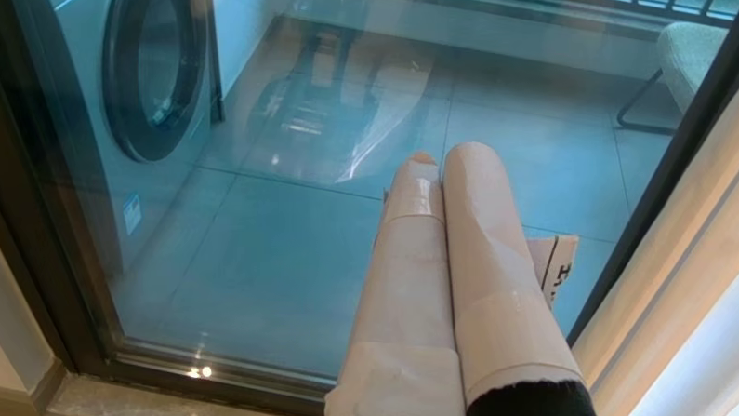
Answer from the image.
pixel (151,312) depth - 1.189 meters
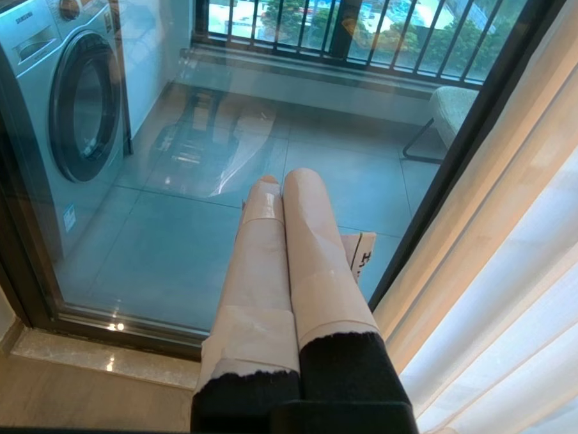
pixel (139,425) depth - 1.088 meters
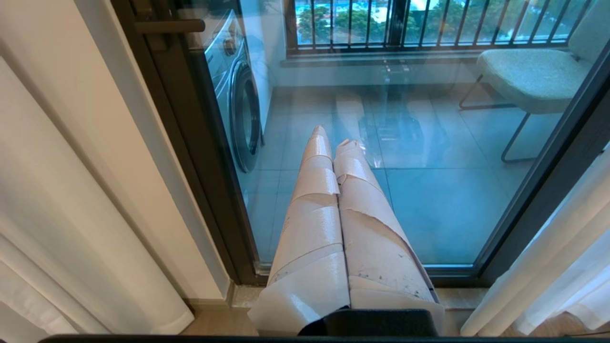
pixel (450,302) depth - 1.230 meters
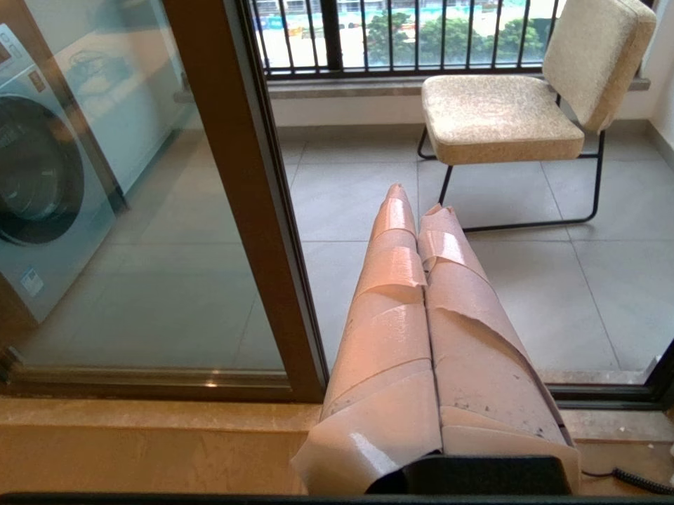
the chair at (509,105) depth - 1.718 meters
